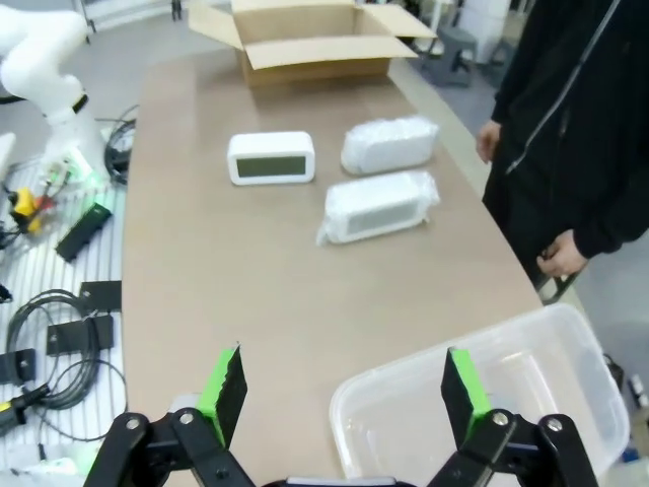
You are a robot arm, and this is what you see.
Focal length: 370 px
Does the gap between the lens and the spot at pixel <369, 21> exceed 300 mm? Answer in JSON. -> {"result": true}
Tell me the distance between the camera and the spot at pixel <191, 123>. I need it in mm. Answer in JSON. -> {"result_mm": 682}
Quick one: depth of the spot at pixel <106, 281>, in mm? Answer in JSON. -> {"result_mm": 618}
